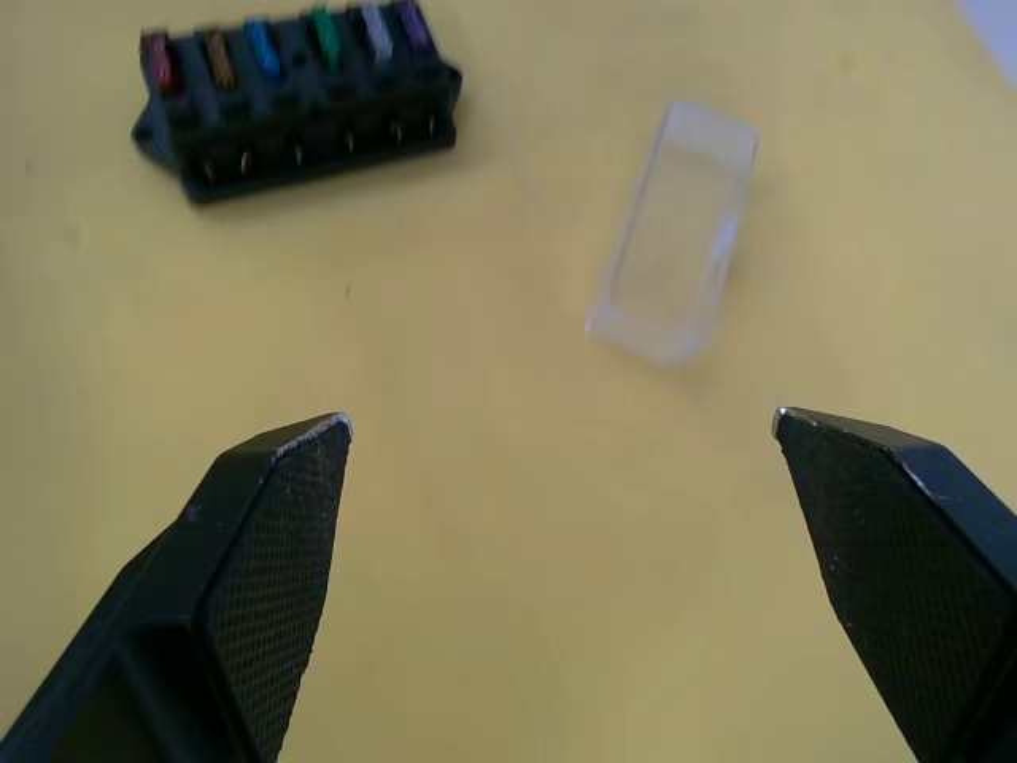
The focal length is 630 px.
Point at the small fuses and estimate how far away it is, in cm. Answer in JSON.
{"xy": [277, 46], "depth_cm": 19.7}
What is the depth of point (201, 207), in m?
0.210
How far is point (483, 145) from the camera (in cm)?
23.4
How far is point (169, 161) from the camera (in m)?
0.198
